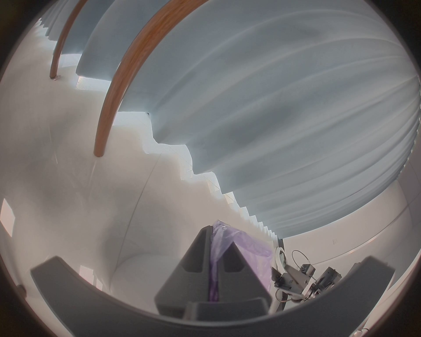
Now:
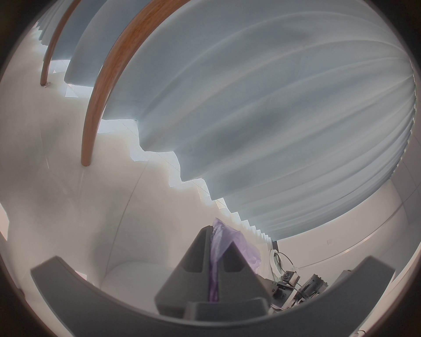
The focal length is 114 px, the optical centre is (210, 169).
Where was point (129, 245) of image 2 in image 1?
[141, 237]
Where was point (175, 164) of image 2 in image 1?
[186, 157]
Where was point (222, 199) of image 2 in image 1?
[232, 193]
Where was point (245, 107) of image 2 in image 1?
[257, 101]
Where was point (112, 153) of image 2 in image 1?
[125, 145]
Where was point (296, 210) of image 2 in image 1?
[304, 207]
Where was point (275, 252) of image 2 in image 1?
[280, 250]
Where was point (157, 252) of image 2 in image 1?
[169, 245]
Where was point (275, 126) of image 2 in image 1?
[287, 120]
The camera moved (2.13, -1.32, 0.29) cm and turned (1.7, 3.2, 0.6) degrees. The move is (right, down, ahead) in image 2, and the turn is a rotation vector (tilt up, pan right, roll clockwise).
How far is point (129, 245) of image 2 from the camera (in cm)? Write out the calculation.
Match in image 1: (141, 237)
Lens distortion: too large to triangulate
Estimated depth ~ 22.2 cm
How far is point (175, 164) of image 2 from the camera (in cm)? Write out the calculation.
Match in image 1: (186, 157)
Lens distortion: small
Without the rotation = (186, 157) rotated by (-1.7, -3.2, -0.6) degrees = (179, 161)
Parallax in x = 179 - 175 = 4 px, too small to triangulate
Estimated depth ~ 49.6 cm
